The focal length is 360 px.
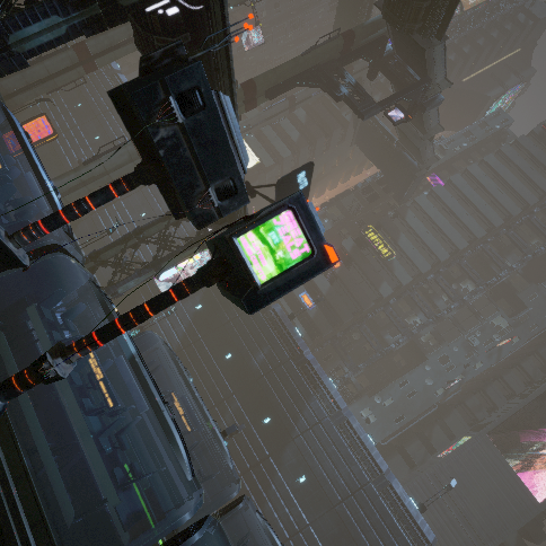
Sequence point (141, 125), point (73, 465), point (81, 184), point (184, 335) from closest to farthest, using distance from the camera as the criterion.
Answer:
point (141, 125), point (73, 465), point (81, 184), point (184, 335)

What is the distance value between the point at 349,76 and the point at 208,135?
27.4m

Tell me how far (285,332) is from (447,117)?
59.7m

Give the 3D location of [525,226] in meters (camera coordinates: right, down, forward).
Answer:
(34.78, -6.19, 52.82)

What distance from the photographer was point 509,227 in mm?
50617

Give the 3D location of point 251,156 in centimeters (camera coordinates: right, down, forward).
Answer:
(-338, -1694, 5491)

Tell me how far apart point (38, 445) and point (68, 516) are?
5.80 feet

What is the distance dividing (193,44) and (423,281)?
141ft

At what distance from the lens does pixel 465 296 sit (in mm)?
46577

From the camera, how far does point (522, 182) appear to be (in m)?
52.3

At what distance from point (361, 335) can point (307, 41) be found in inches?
2490

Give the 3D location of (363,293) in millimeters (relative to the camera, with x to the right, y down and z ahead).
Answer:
(11141, 2762, 45274)

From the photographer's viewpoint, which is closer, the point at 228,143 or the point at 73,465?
the point at 228,143

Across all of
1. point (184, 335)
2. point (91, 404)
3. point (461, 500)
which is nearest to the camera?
point (91, 404)

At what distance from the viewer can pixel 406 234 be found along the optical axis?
49.0m

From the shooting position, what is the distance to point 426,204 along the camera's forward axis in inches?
1983

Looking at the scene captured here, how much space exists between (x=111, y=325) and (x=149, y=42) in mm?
10210

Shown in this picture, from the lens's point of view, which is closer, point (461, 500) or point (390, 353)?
point (461, 500)

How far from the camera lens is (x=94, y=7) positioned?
10008mm

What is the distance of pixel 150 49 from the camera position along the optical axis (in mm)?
12304

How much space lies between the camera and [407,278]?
46.2 metres

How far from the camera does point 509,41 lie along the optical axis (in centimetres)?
6698

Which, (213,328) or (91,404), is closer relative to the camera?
(91,404)
